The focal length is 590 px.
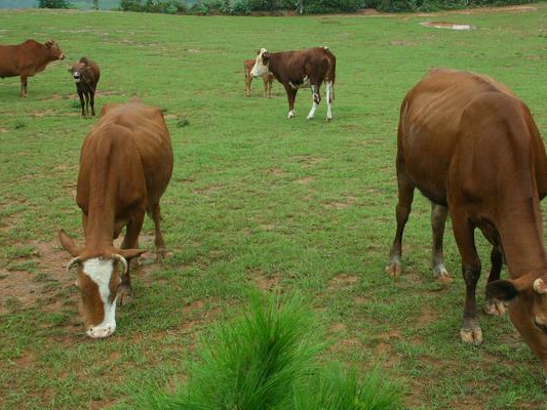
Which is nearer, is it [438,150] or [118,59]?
[438,150]

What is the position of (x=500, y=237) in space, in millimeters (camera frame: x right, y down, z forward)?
(1698, 242, 4402)

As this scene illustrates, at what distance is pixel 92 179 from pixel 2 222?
3227mm

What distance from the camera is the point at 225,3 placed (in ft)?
175

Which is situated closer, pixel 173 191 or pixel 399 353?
pixel 399 353

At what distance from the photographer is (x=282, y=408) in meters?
1.70

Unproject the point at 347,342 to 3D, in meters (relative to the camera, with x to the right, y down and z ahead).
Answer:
(0.61, 1.14, 4.87)

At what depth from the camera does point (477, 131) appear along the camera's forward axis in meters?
4.68

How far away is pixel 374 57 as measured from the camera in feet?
86.9

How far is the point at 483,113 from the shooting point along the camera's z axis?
472 cm

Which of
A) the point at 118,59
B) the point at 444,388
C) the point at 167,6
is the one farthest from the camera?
the point at 167,6

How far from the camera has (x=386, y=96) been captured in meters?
17.7

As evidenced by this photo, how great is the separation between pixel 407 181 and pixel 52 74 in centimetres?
2038

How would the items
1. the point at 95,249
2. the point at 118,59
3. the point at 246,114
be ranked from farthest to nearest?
the point at 118,59
the point at 246,114
the point at 95,249

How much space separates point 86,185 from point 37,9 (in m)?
43.9

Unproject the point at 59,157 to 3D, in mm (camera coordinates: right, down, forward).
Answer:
(-4168, -927, 11388)

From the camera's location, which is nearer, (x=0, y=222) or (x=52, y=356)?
(x=52, y=356)

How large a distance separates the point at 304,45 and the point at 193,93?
12.5 m

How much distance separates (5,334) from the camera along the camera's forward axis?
517 centimetres

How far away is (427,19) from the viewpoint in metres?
41.4

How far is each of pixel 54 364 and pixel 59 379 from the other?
24cm

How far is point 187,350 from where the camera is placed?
4.79 metres

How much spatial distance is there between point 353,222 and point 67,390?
4.39 metres
